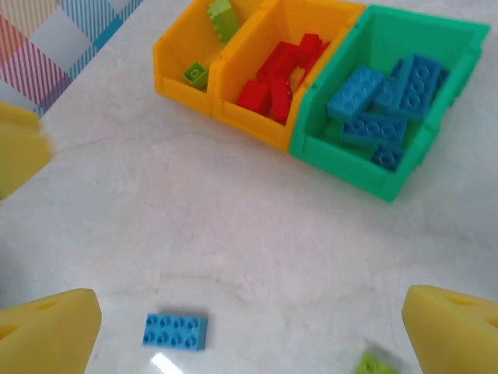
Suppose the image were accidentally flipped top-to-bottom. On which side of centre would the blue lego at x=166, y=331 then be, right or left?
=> left
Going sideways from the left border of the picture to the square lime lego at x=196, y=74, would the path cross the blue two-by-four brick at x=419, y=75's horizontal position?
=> no
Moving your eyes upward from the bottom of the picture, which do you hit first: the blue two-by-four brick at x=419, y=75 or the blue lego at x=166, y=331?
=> the blue lego
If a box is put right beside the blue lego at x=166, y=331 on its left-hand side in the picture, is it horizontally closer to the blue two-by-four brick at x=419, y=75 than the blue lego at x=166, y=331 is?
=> no
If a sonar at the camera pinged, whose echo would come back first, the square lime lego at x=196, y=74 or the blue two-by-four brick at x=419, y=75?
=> the blue two-by-four brick
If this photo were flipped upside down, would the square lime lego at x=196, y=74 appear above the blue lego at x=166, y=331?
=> no
